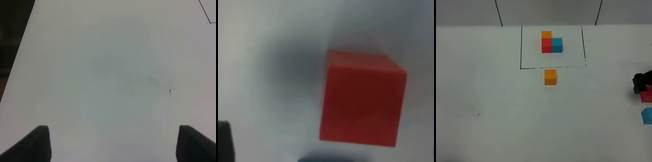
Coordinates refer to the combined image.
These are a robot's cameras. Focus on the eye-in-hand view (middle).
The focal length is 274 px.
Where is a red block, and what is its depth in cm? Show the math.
Location: (362, 97)
Edge pixels: (324, 95), (402, 102)
Span in the image = √((402 - 324)² + (102 - 95)²) = 78 px
Real span ≈ 3.6 cm
Depth = focal length × real span / span in the image = 274 × 3.6 / 78 = 12.6 cm
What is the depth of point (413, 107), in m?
0.16
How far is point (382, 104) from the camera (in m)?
0.13
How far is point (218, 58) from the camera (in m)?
0.16
